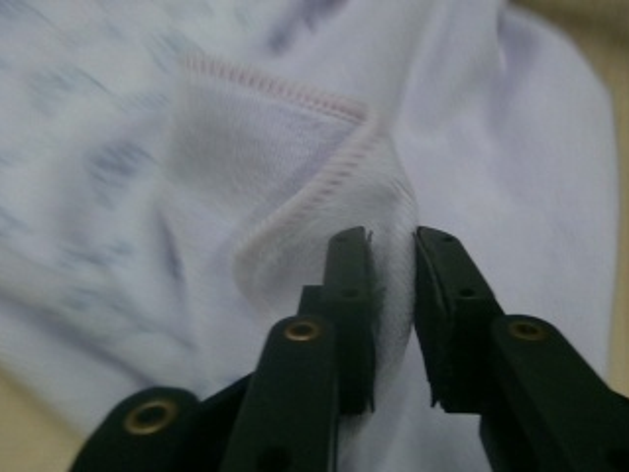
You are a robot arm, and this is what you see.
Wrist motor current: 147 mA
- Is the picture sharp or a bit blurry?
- The picture is a bit blurry and soft.
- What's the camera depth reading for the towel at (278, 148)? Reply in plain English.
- Seen from the camera, the towel at (278, 148) lies at a depth of 12.0 centimeters.
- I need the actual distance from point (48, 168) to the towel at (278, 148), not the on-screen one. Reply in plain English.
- Taking depth into account, point (48, 168) and the towel at (278, 148) are 10.8 centimeters apart.
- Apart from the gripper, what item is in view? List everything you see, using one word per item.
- Cloth
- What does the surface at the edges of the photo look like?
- A plain tan or beige surface
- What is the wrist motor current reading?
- 147 mA
